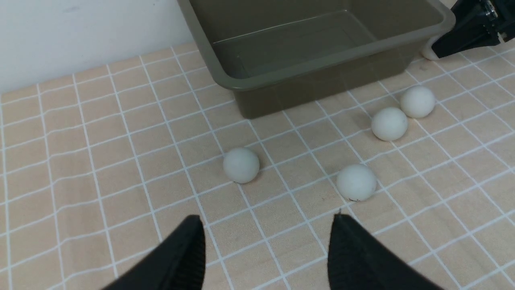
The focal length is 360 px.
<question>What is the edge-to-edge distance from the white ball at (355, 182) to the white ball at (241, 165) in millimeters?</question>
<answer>83</answer>
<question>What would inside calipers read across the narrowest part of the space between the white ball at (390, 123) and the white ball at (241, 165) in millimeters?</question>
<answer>144</answer>
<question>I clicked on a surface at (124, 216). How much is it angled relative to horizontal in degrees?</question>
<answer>0</answer>
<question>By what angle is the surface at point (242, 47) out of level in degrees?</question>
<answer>0</answer>
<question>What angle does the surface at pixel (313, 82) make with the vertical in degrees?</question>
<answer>14</answer>
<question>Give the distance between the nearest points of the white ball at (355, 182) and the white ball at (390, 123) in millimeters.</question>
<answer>65</answer>
